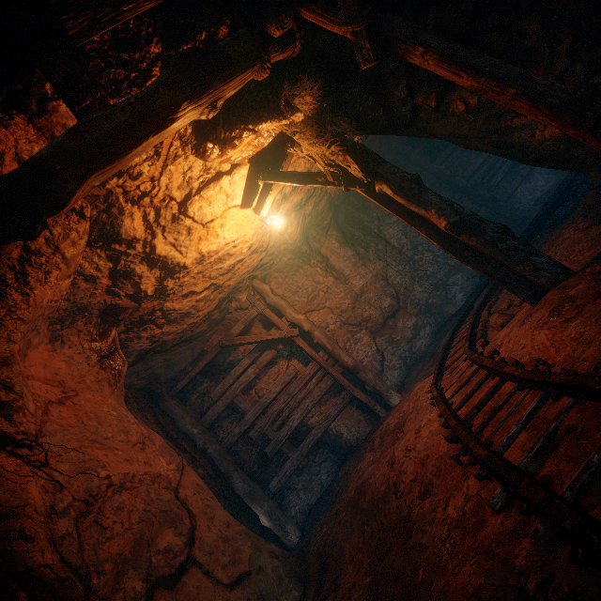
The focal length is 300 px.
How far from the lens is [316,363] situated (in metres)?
7.32

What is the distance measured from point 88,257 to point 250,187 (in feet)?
9.05

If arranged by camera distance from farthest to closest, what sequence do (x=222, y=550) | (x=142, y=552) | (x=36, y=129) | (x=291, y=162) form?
(x=291, y=162)
(x=222, y=550)
(x=142, y=552)
(x=36, y=129)

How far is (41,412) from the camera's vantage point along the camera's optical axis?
3.17 m

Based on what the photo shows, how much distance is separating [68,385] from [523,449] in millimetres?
4956

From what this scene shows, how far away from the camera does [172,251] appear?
4.67 m

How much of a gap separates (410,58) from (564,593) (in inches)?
133

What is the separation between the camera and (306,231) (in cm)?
816

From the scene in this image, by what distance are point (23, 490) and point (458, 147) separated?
12.6m

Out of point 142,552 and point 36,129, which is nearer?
point 36,129

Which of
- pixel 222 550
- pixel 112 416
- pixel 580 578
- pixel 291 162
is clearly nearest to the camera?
pixel 580 578

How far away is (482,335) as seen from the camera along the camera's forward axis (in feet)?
15.1

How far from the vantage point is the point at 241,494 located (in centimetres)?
605

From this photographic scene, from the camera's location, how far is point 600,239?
143 inches

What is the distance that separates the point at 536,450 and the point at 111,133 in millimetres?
3711

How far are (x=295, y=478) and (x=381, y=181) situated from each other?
6.60 meters

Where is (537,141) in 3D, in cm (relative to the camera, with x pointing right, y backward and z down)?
(235, -298, -158)

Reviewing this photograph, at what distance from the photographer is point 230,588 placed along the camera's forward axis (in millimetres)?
3402

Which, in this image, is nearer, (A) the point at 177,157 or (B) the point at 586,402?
(B) the point at 586,402

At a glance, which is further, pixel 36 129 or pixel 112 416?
pixel 112 416

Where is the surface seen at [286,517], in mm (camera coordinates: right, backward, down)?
(-274, -6051, 4377)

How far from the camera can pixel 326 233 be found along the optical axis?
8430mm

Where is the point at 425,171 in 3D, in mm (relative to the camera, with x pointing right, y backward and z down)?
(4022, -9641, -4142)
